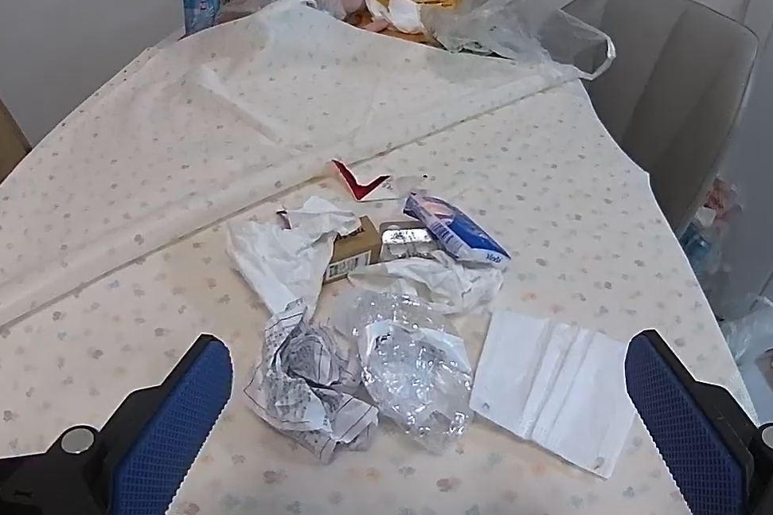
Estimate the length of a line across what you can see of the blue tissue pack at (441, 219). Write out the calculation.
True span ≈ 8.0 cm
Edge pixels: (411, 193), (494, 267)
Span in the image = √((494 − 411)² + (267 − 193)²) = 111 px
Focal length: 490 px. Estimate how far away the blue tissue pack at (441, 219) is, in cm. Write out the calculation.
Distance = focal length × true span / span in the image = 490 × 8.0 / 111 = 35.3 cm
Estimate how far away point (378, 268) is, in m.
0.309
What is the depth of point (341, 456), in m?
0.230
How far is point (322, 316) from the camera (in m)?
0.309
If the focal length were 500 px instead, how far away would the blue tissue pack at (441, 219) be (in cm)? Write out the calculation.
Distance = focal length × true span / span in the image = 500 × 8.0 / 111 = 36.0 cm
